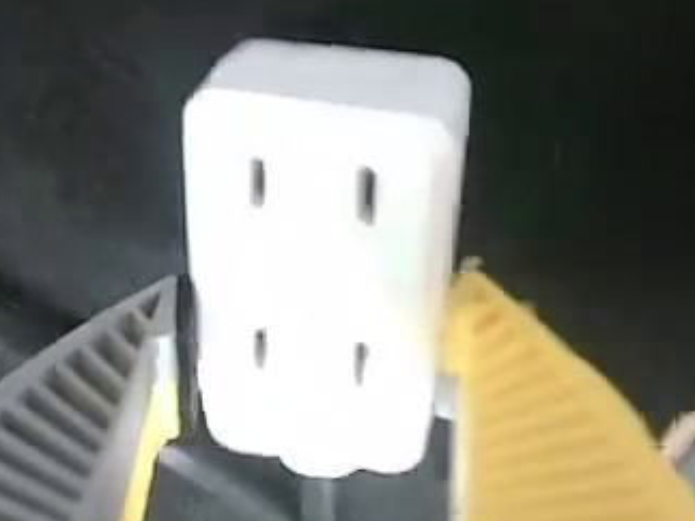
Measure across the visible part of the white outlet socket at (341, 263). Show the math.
Actual size ≈ 3.1 cm
Edge pixels: (185, 246), (448, 275)
Size in pixels = √((448 - 185)² + (275 - 246)²) = 265 px
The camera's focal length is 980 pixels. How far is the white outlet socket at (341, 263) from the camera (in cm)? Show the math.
Distance from the camera = focal length × actual size / size in pixels = 980 × 3.1 / 265 = 11.5 cm
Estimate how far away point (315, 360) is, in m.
0.120
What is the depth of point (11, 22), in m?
0.123
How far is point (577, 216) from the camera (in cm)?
13.6
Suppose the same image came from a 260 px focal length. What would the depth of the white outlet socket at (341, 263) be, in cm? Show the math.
Distance from the camera = focal length × actual size / size in pixels = 260 × 3.1 / 265 = 3.0 cm
